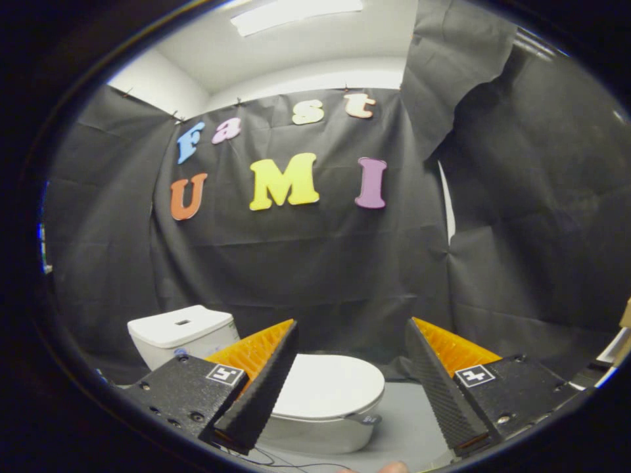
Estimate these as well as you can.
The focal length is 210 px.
From the viewpoint of this photo, the spot at pixel (x=394, y=368) is 79.4 centimeters away.
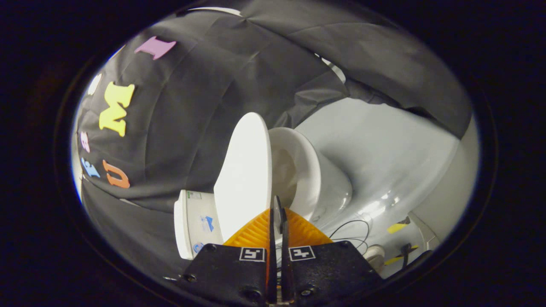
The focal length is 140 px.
From the viewpoint of this photo, the black cloth wall at (x=192, y=106) is 53.3 centimeters away.
